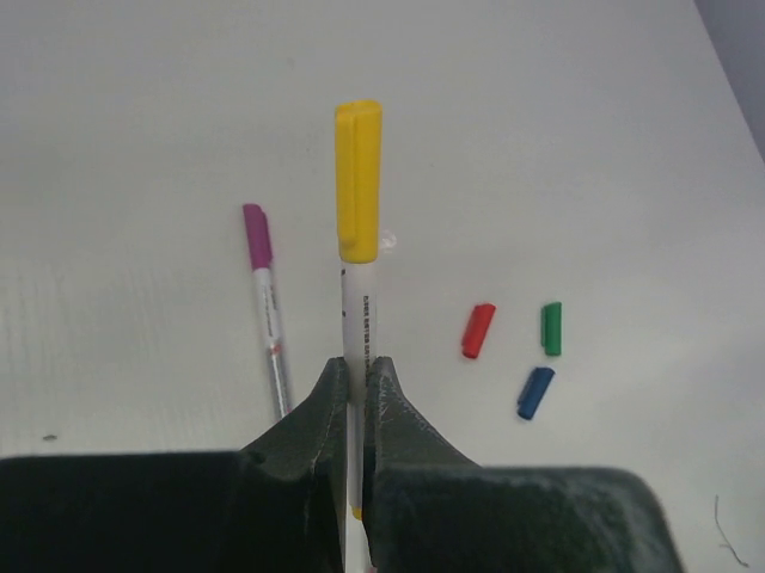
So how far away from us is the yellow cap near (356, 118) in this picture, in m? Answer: 0.111 meters
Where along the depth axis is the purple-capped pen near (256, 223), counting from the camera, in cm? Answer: 27.9 centimeters
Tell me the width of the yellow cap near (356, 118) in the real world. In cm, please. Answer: 1.1 centimeters
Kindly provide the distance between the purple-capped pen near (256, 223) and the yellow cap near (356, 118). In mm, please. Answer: 183 millimeters
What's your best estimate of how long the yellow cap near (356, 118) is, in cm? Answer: 4.0 centimeters
